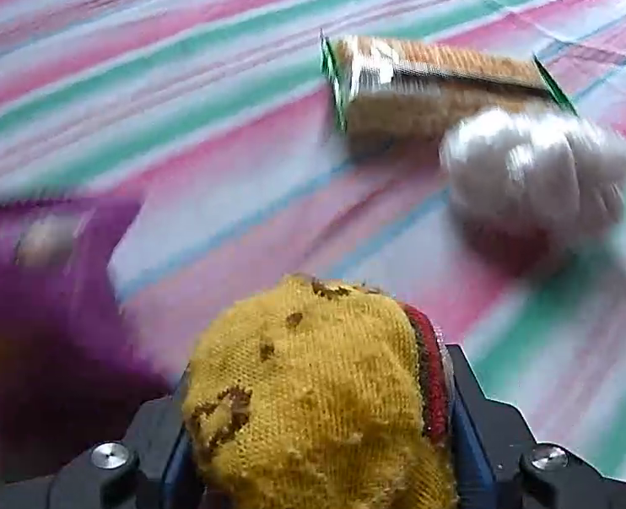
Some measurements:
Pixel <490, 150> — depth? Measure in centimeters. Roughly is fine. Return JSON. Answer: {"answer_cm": 16}
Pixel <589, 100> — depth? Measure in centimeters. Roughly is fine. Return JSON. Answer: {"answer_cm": 23}
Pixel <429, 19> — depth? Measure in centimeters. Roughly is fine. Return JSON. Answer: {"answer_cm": 25}
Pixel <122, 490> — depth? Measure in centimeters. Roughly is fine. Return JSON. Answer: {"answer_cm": 7}
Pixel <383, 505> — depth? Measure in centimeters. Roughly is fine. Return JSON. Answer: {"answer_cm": 7}
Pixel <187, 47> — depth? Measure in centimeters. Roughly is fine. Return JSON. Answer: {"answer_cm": 21}
